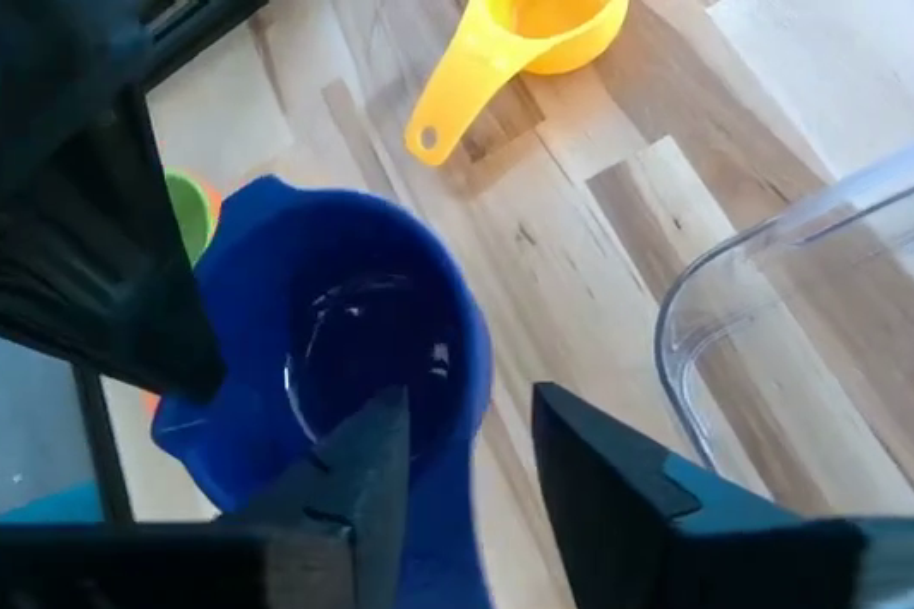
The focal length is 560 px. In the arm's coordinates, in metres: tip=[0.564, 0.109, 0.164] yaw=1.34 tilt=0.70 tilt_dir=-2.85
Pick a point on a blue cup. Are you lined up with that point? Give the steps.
Blue cup: at (342, 309)
Going straight down, the gripper lands at: (480, 405)
Gap right in the image ≈ -0.048 m
Gap up in the image ≈ 0.029 m
Image right, in the arm's axes = (cos(yaw), sin(yaw)) = (cos(1.34), sin(1.34)) = (0.229, 0.973)
Image up, in the arm's axes = (-sin(yaw), cos(yaw)) = (-0.973, 0.229)
Move = gap right × image right + gap up × image up = -0.048 × (0.229, 0.973) + 0.029 × (-0.973, 0.229) = (-0.039, -0.040) m
Goal = tip + move = (0.564, 0.109) + (-0.039, -0.040) = (0.525, 0.069) m
Length of the move = √((-0.039)² + (-0.040)²) = 0.056 m
Lined up (within 0.02 m)? 0.056 ≥ 0.02, so no
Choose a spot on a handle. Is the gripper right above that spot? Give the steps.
Handle: at (487, 54)
Going straight down, the gripper lands at: (480, 405)
Gap right in the image ≈ -0.026 m
Gap up in the image ≈ 0.166 m
Image right, in the arm's axes = (cos(yaw), sin(yaw)) = (cos(1.34), sin(1.34)) = (0.229, 0.973)
Image up, in the arm's axes = (-sin(yaw), cos(yaw)) = (-0.973, 0.229)
Move = gap right × image right + gap up × image up = -0.026 × (0.229, 0.973) + 0.166 × (-0.973, 0.229) = (-0.167, 0.013) m
Goal = tip + move = (0.564, 0.109) + (-0.167, 0.013) = (0.397, 0.122) m
Length of the move = √((-0.167)² + 0.013²) = 0.168 m
Lined up (within 0.02 m)? 0.168 ≥ 0.02, so no
